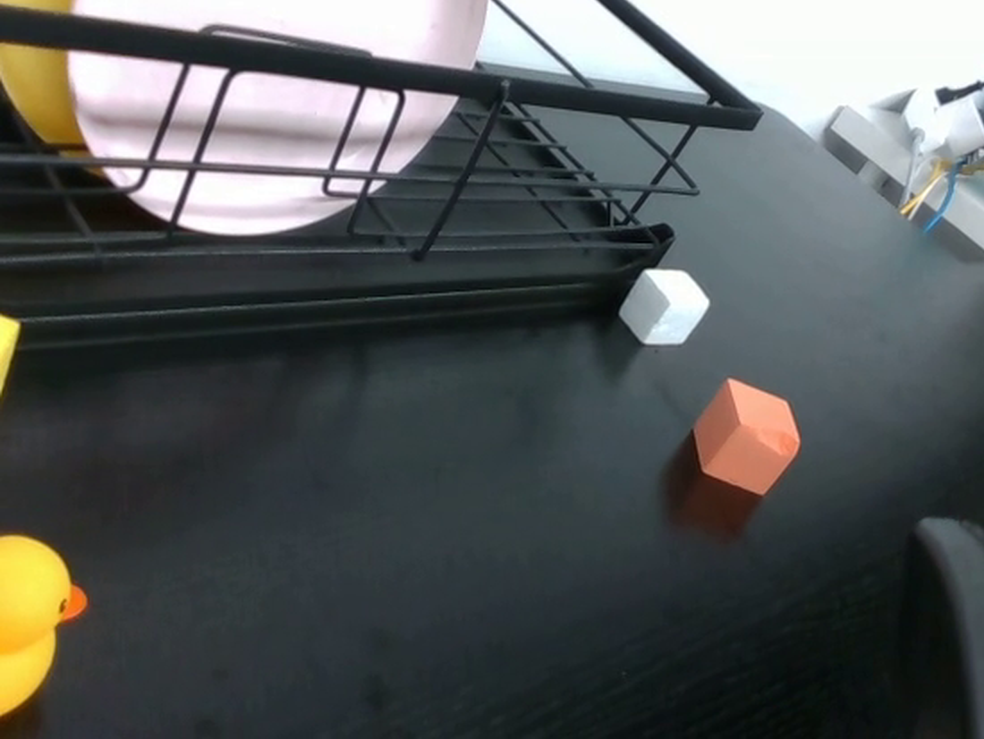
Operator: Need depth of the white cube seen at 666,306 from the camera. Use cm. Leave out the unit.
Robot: 59.9
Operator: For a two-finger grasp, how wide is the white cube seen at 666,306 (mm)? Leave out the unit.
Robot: 43
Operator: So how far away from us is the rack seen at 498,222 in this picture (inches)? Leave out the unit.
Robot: 24.7
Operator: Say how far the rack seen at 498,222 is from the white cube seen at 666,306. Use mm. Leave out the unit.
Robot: 111
